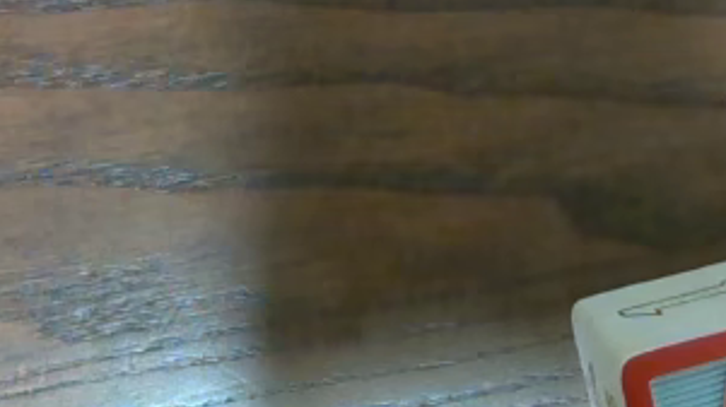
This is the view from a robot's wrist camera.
Less than 30 cm between the lens and point (671,193)? Answer yes or no.
Answer:
Yes
Kindly provide the distance between point (601,307) and point (182,119). No need to be exact.
Answer:
7 cm
Where along the depth axis is point (722,44), counting from the camera? No need to be exact.
Answer:
11 cm
Checking: how far is point (553,360) from my camera right now? No need to be exact.
Answer:
12 cm
How far into the scene is point (601,307), counting from the camera? No need to be exact.
Answer:
11 cm
